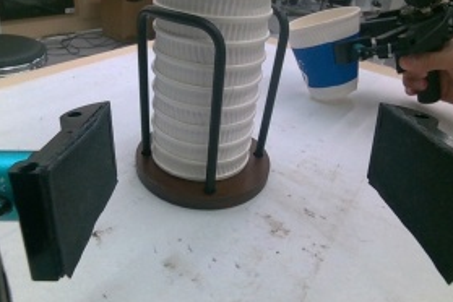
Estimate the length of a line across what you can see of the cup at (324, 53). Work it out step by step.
Physical size: about 11.1 cm
Endpoints: (324, 10), (324, 99)
Size in pixels = 99 - 10 = 89 px
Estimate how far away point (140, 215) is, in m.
0.24
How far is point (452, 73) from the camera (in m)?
0.38
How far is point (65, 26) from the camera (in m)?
2.67
